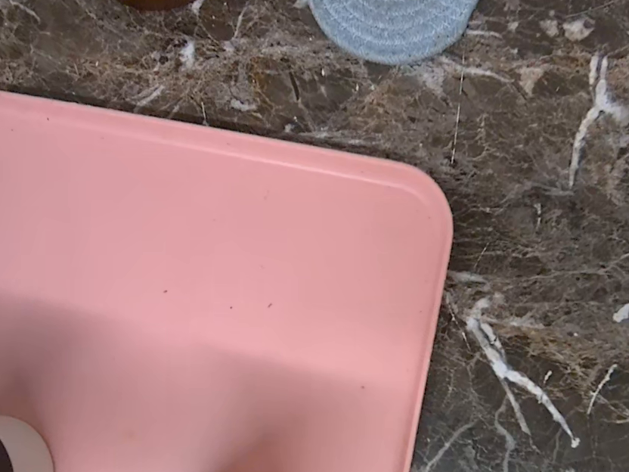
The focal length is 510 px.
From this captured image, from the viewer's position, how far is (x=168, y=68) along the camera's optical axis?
334 millimetres

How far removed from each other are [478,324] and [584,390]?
2.45 inches

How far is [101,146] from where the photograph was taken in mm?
328

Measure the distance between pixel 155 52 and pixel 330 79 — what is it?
10.9 centimetres

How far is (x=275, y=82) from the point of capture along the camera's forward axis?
0.32 meters

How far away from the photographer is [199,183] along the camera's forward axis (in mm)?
308

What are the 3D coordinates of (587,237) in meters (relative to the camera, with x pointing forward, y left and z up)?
(0.253, -0.144, -0.001)

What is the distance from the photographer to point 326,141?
301mm

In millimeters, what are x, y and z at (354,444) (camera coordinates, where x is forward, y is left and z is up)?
(254, -22, -102)

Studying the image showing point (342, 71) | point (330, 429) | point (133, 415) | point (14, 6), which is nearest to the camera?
point (330, 429)

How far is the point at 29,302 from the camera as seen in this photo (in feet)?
1.04

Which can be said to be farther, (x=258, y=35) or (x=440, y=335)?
(x=258, y=35)

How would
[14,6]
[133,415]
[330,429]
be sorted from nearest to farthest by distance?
1. [330,429]
2. [133,415]
3. [14,6]

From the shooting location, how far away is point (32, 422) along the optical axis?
301 millimetres

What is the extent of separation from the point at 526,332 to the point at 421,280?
61mm

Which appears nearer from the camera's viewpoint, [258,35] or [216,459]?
[216,459]

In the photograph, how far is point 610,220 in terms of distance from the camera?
252 millimetres

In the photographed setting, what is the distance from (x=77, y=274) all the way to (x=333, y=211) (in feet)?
0.50

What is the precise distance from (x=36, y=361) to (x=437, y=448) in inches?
9.11

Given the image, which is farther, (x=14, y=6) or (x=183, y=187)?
(x=14, y=6)

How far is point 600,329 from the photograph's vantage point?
0.790 ft

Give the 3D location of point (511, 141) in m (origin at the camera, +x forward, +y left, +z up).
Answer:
(0.275, -0.109, 0.047)

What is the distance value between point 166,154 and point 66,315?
0.10 m
